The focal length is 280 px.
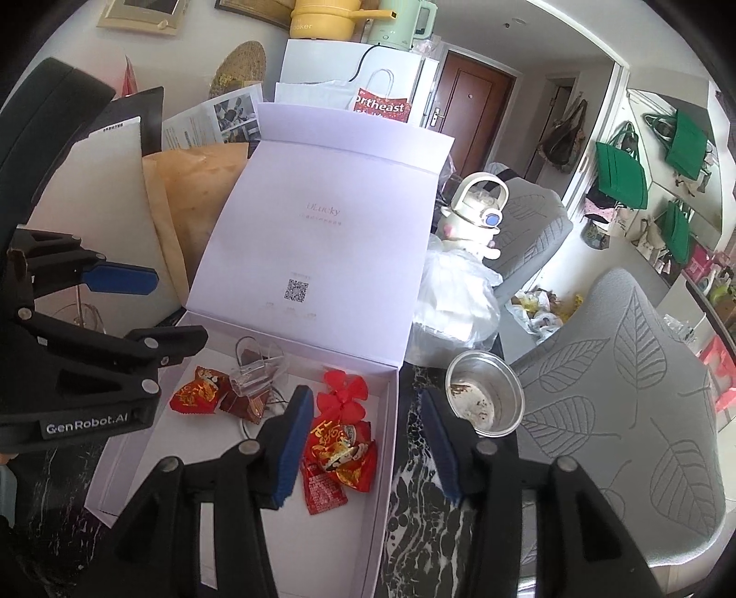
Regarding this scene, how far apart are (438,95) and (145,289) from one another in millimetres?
3957

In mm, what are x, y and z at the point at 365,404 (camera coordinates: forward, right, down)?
(283, -1, 89)

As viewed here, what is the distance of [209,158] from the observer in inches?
9.54

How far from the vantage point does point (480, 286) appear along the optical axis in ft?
0.998

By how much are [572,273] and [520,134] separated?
1928mm

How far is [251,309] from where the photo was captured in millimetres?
252

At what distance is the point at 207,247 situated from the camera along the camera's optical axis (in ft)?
0.840

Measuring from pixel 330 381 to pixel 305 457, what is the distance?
0.256ft

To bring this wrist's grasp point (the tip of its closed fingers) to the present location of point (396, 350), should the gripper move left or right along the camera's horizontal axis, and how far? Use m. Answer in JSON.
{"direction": "right", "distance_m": 0.027}

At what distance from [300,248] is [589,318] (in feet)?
1.374

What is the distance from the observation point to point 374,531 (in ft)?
0.545

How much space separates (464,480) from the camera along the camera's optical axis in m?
0.066

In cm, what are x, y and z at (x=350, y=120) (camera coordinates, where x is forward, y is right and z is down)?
(25.1, -1.7, -21.4)

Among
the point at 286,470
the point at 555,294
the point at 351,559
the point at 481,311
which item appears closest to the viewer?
the point at 286,470

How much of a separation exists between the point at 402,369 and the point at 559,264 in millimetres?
1971

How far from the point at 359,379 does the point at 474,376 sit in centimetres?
14.2

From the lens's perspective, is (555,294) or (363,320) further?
(555,294)

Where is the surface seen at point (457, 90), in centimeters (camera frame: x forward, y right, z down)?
(259.2, 115.4, -290.6)

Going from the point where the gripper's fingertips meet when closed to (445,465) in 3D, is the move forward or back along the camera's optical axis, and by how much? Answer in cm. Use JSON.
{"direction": "back", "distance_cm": 5.1}

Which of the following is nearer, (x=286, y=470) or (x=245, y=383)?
(x=286, y=470)

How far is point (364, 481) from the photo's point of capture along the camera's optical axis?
0.207m

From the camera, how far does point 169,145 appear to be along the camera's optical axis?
12.17 inches

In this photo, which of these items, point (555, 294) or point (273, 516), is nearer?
point (273, 516)

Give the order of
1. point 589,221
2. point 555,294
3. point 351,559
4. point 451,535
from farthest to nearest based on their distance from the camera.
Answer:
point 555,294 > point 589,221 > point 451,535 > point 351,559

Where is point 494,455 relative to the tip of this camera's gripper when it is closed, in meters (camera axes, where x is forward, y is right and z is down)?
(-0.059, 0.036, 0.004)

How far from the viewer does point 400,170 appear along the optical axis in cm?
29.0

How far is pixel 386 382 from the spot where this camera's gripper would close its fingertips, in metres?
0.147
